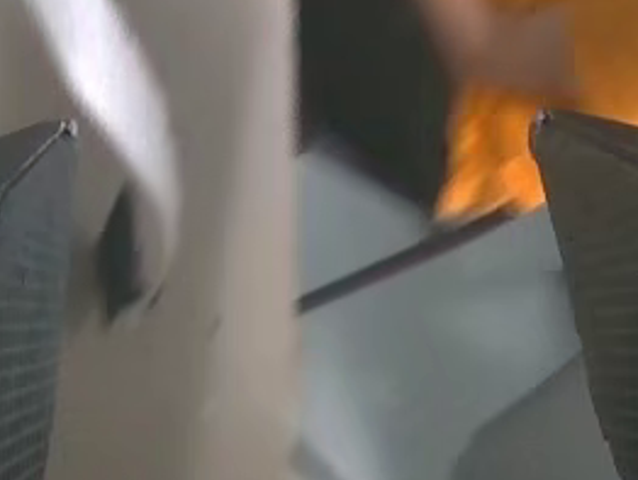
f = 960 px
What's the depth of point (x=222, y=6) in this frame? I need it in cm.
About 22.1 cm.
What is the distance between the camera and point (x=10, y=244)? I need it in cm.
About 7.3 cm.
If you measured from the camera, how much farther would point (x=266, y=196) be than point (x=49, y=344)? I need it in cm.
About 12.7 cm.
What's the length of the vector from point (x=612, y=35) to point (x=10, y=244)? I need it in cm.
About 97.8 cm.
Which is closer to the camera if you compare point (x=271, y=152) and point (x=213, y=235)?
Point (x=213, y=235).
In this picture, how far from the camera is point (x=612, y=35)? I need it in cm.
About 97.5 cm.
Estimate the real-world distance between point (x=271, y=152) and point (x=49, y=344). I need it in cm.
About 13.8 cm.
